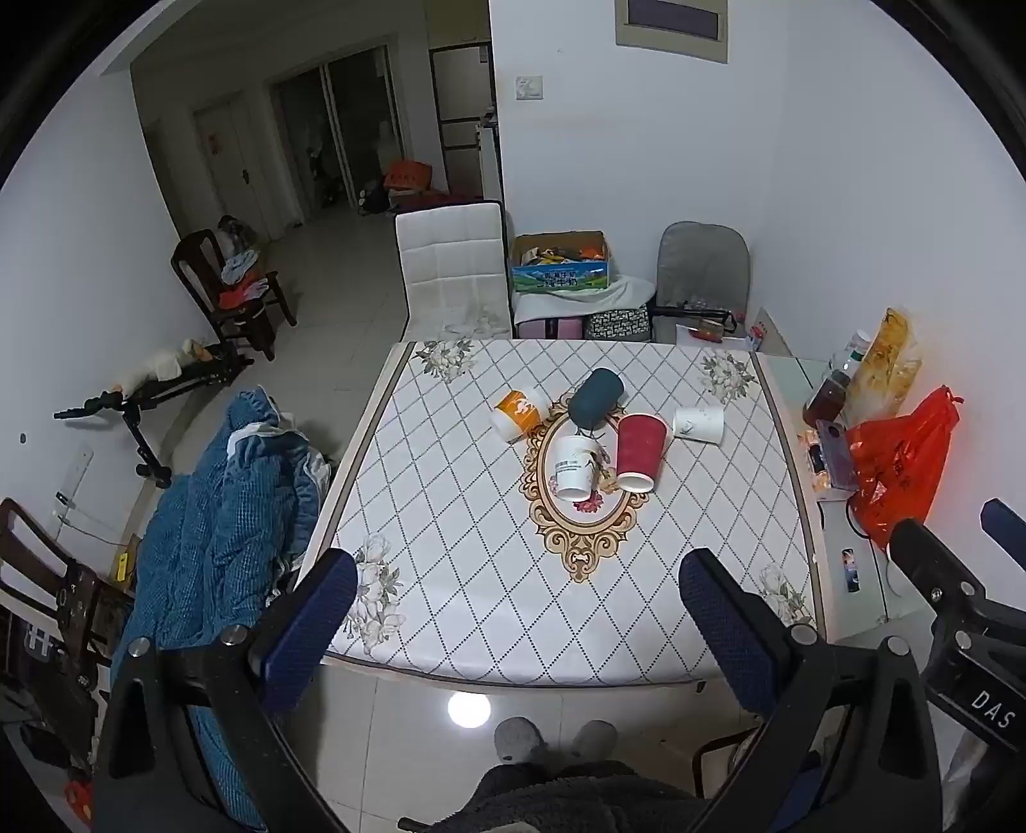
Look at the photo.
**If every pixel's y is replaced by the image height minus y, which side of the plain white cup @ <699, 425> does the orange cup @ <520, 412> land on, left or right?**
left

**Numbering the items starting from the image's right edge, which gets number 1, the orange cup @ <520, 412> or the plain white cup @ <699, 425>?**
the plain white cup

